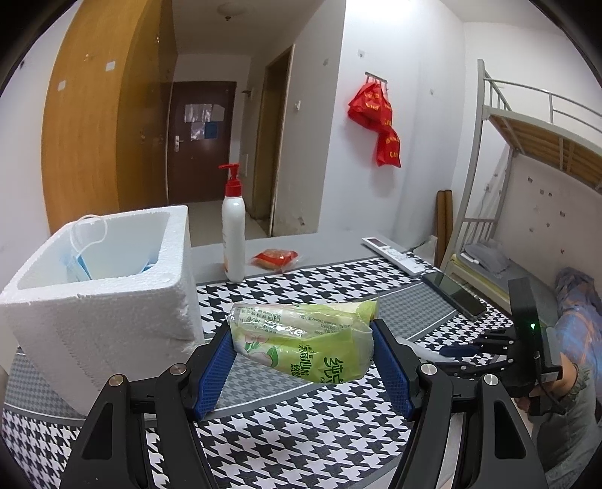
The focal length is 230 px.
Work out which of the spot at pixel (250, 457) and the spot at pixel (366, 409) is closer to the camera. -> spot at pixel (250, 457)
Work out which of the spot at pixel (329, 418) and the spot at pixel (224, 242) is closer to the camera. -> spot at pixel (329, 418)
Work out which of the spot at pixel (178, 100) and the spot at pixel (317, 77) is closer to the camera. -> spot at pixel (317, 77)
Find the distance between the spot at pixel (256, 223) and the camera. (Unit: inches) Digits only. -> 110.8
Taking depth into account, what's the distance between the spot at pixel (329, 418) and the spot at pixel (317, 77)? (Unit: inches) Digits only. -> 71.6
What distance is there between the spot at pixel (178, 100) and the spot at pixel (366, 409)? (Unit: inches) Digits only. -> 158.3
